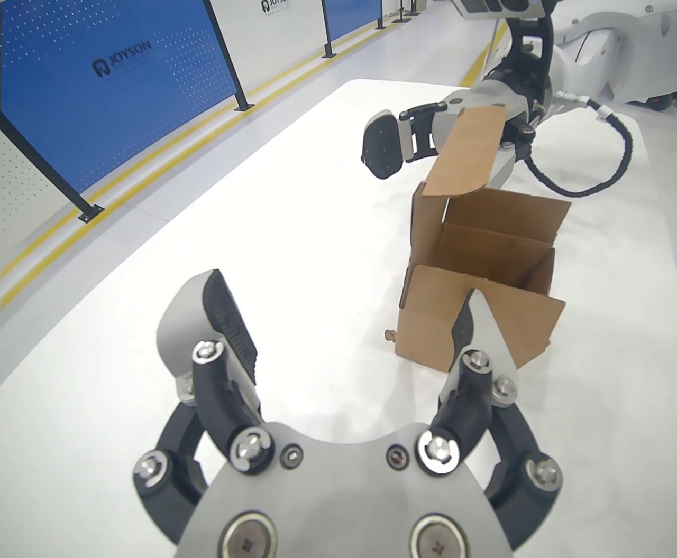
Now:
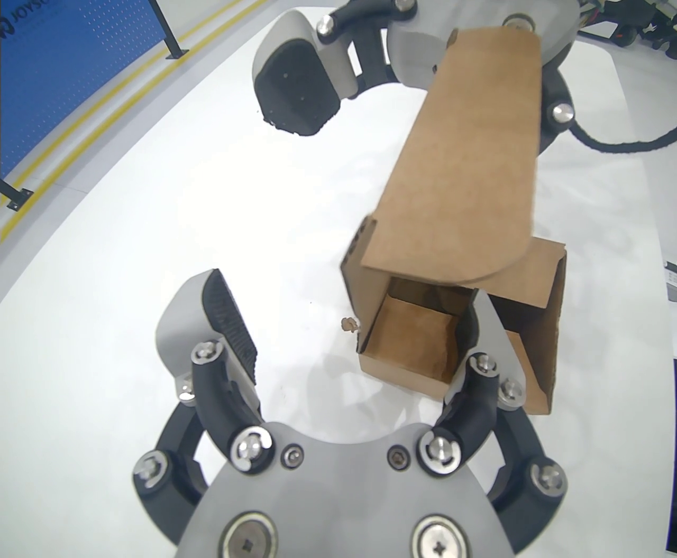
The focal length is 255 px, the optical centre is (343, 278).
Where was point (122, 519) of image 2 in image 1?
hidden
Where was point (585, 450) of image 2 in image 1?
[600, 466]
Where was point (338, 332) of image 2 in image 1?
[380, 339]
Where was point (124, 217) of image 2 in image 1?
[209, 233]
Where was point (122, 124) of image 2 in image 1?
[190, 161]
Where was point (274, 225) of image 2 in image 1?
[331, 249]
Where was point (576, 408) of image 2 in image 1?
[593, 427]
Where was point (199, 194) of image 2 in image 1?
[271, 221]
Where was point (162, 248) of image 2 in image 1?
[238, 259]
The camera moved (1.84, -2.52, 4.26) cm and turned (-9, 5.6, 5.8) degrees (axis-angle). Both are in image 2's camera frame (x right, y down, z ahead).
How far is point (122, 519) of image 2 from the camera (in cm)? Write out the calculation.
Same point in image 1: hidden, so can't triangulate
Depth by eye ≈ 15.3 cm
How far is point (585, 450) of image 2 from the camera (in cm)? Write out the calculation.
Same point in image 1: (600, 466)
Lens distortion: too large to triangulate
Depth by eye ≈ 15.1 cm
